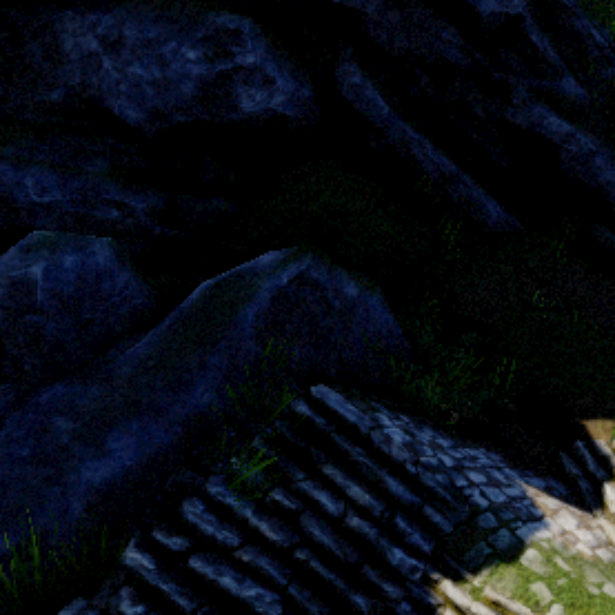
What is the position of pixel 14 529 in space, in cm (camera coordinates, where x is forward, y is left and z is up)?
(662, 246, -197)

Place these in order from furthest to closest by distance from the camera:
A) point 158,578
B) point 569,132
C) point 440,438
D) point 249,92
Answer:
point 569,132 → point 249,92 → point 440,438 → point 158,578

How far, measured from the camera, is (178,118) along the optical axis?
35.2 feet

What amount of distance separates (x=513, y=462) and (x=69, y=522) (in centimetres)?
559

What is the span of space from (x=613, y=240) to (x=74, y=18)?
29.9ft

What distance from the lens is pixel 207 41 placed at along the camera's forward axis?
10.5m

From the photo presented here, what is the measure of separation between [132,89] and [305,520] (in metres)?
6.39

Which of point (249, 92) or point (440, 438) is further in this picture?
point (249, 92)

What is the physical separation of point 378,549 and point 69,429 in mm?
3154

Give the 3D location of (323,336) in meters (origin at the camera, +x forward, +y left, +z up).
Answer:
(9.16, -0.25, -0.41)

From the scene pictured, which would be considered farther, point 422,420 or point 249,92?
point 249,92

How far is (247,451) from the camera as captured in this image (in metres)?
7.89

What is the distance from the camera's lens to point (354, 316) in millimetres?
9505

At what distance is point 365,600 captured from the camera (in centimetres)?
657

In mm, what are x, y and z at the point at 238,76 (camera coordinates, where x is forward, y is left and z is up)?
(10593, 804, 3043)

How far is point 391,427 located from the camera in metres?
8.38

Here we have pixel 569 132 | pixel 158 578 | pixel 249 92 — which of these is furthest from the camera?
pixel 569 132

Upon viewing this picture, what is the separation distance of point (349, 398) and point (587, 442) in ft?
13.8

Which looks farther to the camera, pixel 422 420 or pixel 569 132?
pixel 569 132

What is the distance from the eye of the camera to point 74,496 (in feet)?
22.6

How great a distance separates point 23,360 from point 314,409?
2.90 metres

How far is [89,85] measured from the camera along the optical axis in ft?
35.2

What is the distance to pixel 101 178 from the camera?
10.7 metres
